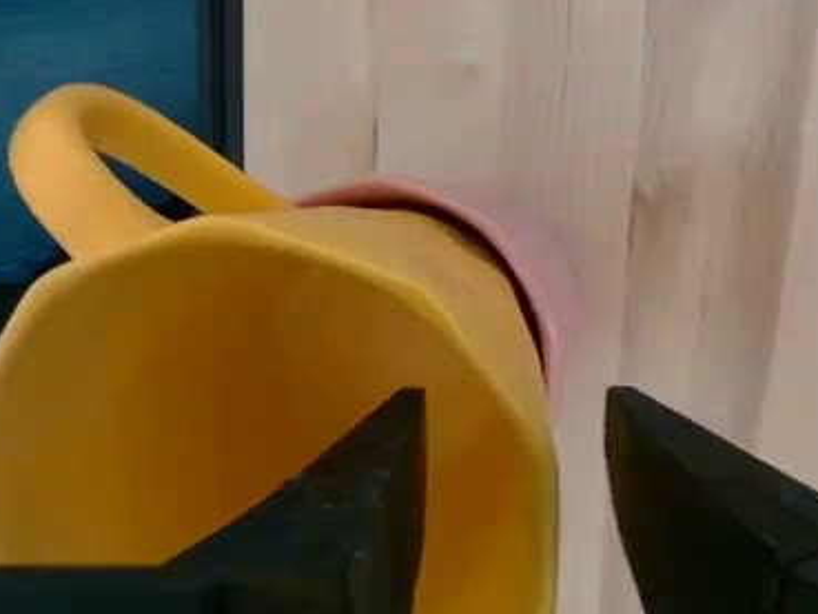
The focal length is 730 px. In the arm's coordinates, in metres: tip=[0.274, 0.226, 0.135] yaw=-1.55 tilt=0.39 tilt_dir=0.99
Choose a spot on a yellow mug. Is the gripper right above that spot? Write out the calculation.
Yellow mug: at (182, 415)
Going straight down, the gripper lands at: (628, 291)
Error right in the image ≈ -0.057 m
Error up in the image ≈ -0.004 m
Image right, in the arm's axes = (cos(yaw), sin(yaw)) = (cos(-1.55), sin(-1.55)) = (0.021, -1.000)
Image up, in the arm's axes = (-sin(yaw), cos(yaw)) = (1.000, 0.021)
Move = error right × image right + error up × image up = -0.057 × (0.021, -1.000) + (-0.004) × (1.000, 0.021) = (-0.005, 0.057) m
Target = tip + move = (0.274, 0.226) + (-0.005, 0.057) = (0.269, 0.283) m
Distance to move = √((-0.005)² + 0.057²) = 0.057 m
Lined up (within 0.02 m)? 0.057 ≥ 0.02, so no
